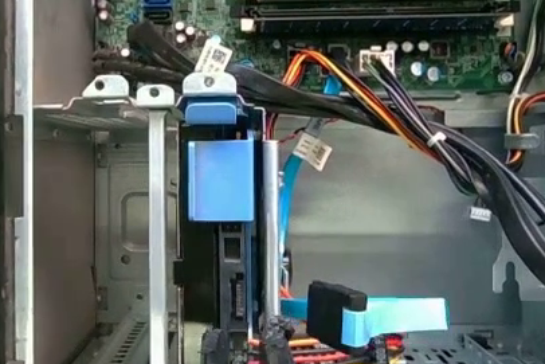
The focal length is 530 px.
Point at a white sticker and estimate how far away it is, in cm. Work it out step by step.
Pixel: (310, 149)
Endpoints: (298, 140), (326, 160)
Apparent size = √((326 − 298)² + (160 − 140)²) = 34 px
True size ≈ 1.8 cm
Distance from the camera = focal length × true size / apparent size = 530 × 1.8 / 34 = 28.1 cm
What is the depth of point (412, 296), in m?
0.32
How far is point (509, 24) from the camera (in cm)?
28.6
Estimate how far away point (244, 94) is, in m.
0.25
